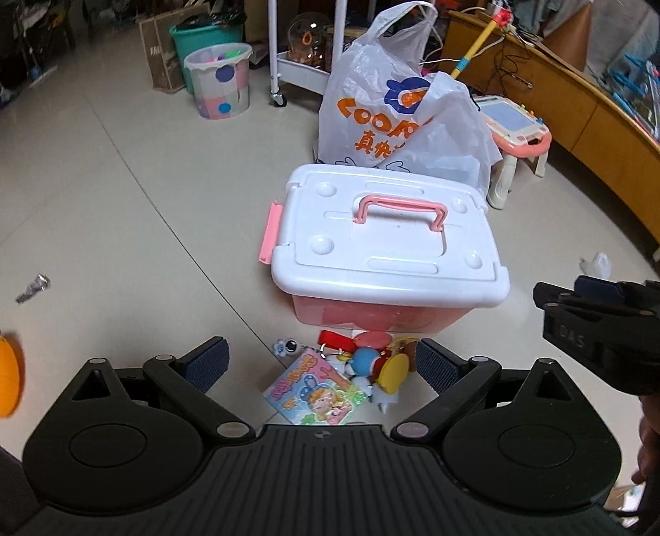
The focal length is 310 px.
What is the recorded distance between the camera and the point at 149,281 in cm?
46.4

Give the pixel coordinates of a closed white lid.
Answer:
[388,247]

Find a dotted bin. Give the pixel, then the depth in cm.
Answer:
(219, 80), 63.7 cm

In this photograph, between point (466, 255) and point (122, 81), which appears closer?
point (466, 255)

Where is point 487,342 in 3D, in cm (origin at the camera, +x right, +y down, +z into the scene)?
(27.2, 12.2, 43.8)

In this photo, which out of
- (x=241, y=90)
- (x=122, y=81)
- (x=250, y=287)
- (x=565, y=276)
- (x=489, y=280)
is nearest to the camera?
(x=489, y=280)

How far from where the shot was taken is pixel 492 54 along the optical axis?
24.53 inches

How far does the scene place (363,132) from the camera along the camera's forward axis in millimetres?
515

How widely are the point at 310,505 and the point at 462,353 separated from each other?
1.497 ft

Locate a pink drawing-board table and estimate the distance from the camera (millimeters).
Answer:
(515, 123), 576 millimeters

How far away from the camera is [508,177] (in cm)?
56.2

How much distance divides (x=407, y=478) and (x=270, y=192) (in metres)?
0.586

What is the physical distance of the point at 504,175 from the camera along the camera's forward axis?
56.3 cm

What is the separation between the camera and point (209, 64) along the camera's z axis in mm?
586

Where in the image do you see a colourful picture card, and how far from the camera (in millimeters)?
[313,391], 324 millimeters

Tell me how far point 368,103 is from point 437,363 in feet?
1.584

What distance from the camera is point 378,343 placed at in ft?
1.365

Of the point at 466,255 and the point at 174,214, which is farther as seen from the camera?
the point at 174,214

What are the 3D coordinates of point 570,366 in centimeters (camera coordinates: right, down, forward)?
(46.6, 18.5, 40.9)

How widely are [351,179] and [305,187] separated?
0.061m

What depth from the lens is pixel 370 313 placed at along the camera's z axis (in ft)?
1.229

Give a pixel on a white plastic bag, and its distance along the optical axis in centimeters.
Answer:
(395,111), 46.1 centimeters
